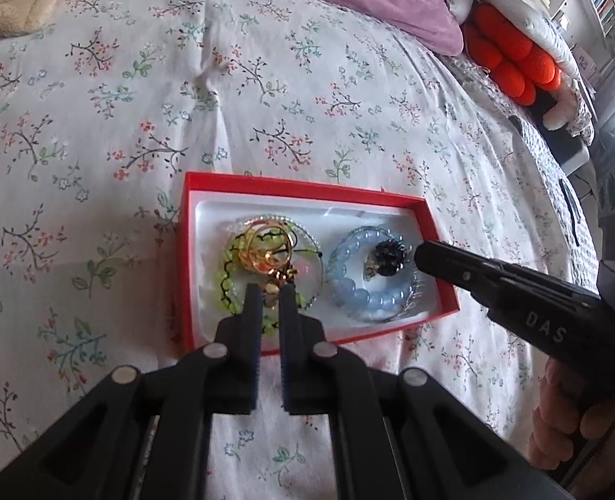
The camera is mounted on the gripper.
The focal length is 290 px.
[request] If I'm looking through this camera, how far away is the spot at (x=441, y=291), in inches? Leave out the unit.
[reply] 8.1
[request] Which is closer: the spot at (x=469, y=380), the spot at (x=28, y=243)?
[reply] spot at (x=28, y=243)
[request] How much distance separates the camera from the spot at (x=58, y=31), in inches? Leave out the unit.
[reply] 5.8
[request] Distance of the spot at (x=286, y=321) from the lens, in inches? Leave out the unit.
[reply] 3.9
